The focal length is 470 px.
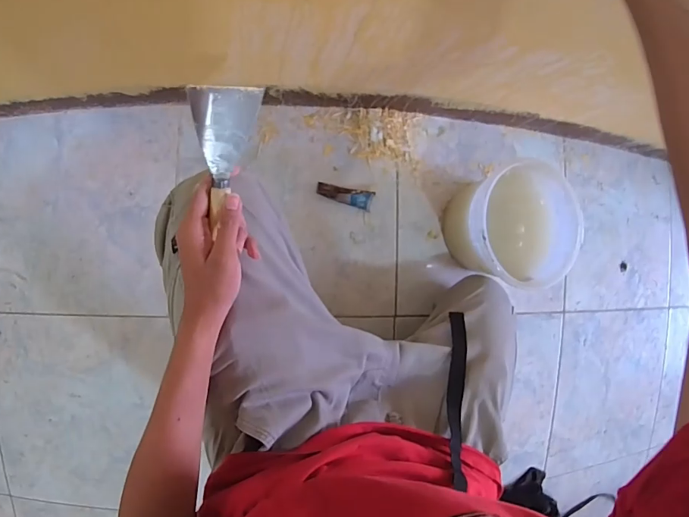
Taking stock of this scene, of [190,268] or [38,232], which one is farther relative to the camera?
[38,232]

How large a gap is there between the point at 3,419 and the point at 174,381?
607 millimetres

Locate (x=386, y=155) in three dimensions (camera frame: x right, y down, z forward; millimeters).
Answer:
(78, -188, 841)

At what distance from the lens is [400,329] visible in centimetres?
86.5

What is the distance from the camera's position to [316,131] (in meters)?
0.824

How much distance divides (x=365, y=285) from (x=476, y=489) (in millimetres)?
435

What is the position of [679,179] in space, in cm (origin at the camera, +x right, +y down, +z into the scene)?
(21.1, -5.2, 23.5)

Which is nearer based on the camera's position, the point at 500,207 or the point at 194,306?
the point at 194,306

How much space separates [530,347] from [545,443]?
0.801ft

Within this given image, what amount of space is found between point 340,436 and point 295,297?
0.166 m

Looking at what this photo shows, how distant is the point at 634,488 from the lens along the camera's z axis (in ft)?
0.719

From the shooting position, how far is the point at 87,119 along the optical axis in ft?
2.430

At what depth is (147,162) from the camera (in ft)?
2.510

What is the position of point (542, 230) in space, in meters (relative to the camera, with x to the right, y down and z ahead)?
(0.349, -0.050, 0.769)

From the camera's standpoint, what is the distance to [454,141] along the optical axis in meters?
0.887

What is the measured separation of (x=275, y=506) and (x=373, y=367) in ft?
0.818

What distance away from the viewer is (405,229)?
0.857m

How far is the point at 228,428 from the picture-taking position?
0.480 m

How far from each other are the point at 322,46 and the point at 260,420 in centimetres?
46.5

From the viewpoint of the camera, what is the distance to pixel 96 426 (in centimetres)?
73.7
